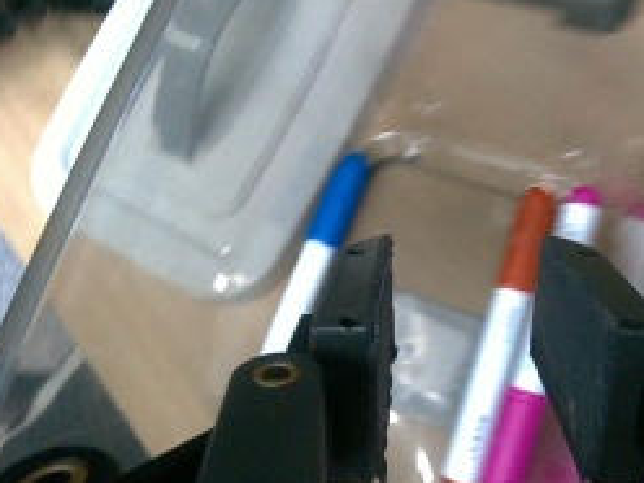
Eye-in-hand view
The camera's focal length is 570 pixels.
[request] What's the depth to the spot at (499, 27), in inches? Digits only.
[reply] 7.2
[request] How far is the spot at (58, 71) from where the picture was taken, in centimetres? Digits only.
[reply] 37.1
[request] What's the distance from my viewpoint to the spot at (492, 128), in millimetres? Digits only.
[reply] 264
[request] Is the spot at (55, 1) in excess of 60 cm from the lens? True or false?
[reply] False
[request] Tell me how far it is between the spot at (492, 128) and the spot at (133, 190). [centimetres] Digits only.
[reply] 19.2
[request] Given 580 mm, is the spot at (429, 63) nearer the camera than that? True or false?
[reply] True
